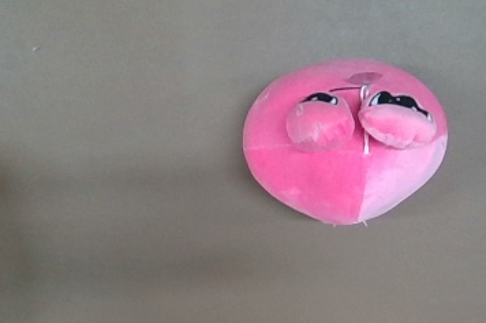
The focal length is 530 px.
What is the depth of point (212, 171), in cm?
58.5
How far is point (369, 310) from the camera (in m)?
0.62
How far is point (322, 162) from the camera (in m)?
0.43
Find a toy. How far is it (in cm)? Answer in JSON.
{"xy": [344, 135], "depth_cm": 38.3}
